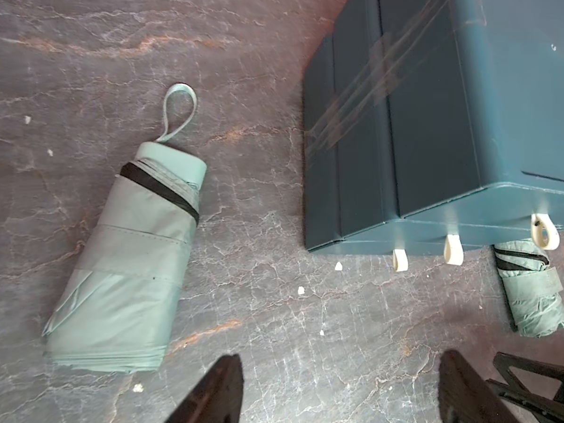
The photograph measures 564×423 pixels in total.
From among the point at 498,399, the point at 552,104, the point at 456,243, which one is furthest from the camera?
the point at 456,243

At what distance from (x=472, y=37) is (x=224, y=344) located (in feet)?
0.92

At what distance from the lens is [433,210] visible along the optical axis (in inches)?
6.57

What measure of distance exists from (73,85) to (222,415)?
0.30 m

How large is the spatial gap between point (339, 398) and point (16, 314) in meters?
0.26

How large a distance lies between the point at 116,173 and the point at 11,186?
0.212 feet

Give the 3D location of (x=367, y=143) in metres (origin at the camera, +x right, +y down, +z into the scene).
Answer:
(0.065, -0.048, 0.227)

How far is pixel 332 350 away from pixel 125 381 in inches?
6.74

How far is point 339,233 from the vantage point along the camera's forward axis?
0.847ft

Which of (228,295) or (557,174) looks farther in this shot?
(228,295)

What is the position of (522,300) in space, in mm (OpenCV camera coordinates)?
(324, 114, 384)

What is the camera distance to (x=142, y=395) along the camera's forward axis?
268 millimetres

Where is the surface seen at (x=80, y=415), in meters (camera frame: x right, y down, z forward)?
(-0.133, 0.129, 0.255)

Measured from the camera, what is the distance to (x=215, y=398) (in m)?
0.08

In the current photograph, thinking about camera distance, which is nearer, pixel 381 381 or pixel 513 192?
pixel 513 192

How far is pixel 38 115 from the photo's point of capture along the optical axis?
0.29 metres

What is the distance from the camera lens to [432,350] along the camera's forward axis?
1.160ft

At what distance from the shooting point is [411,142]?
181 mm

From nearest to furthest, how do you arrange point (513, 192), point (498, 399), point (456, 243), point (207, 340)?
1. point (498, 399)
2. point (513, 192)
3. point (456, 243)
4. point (207, 340)

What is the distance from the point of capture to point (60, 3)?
0.31 meters

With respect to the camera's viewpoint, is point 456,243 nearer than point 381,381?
Yes

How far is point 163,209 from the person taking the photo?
26.5cm

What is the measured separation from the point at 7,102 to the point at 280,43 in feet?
0.83
